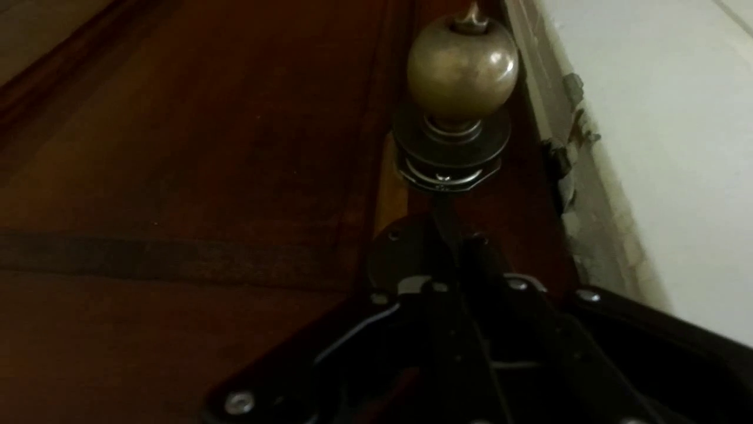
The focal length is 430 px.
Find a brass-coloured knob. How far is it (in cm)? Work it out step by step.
Location: (463, 50)
Endpoints: (410, 91), (515, 43)
Size in pixels = sqrt((515 - 410)^2 + (91 - 43)^2) = 115 px
Actual size ≈ 5.3 cm
Depth = focal length * actual size / size in pixels = 430 * 5.3 / 115 = 19.8 cm
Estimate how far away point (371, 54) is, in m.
0.376
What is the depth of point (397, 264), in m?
0.193
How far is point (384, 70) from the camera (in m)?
0.357
